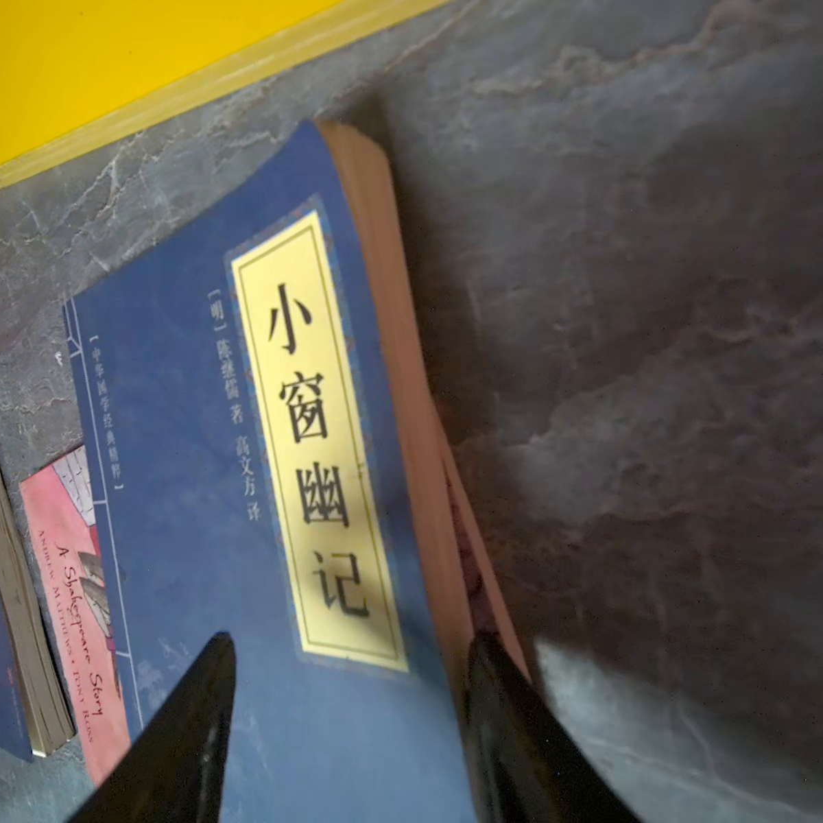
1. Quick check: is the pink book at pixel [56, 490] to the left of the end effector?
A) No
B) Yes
B
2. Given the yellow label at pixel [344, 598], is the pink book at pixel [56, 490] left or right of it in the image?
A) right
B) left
B
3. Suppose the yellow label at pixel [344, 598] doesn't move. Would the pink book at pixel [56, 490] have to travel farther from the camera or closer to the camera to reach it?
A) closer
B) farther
A
